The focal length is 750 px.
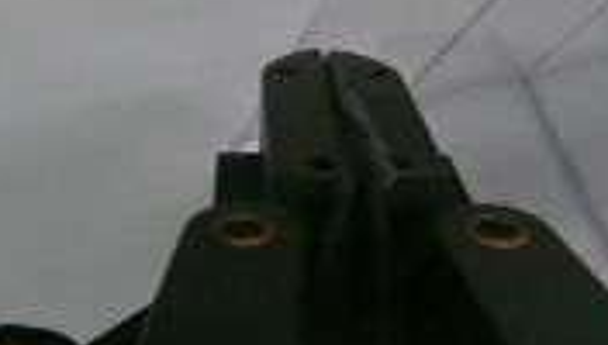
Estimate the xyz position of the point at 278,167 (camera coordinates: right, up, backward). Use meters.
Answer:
(-0.003, 0.001, -0.086)

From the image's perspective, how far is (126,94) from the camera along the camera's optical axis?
158 millimetres

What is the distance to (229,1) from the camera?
0.18 m

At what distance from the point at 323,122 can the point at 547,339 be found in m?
0.04

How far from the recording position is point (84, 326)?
0.446 ft

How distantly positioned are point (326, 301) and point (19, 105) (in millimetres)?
91

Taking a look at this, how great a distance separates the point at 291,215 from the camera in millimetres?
78

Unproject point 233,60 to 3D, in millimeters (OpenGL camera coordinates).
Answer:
(-16, 26, -170)

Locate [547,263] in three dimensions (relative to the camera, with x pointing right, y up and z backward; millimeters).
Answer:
(22, -8, -71)

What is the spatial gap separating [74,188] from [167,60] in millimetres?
36

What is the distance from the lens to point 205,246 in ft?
0.24

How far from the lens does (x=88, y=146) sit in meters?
0.15

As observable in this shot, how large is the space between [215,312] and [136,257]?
0.273 ft

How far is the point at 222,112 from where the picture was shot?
16.4 centimetres

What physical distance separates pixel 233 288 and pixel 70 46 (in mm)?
106

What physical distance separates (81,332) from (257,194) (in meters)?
0.06

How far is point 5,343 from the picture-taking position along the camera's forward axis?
0.06 m

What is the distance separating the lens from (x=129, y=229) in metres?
0.15
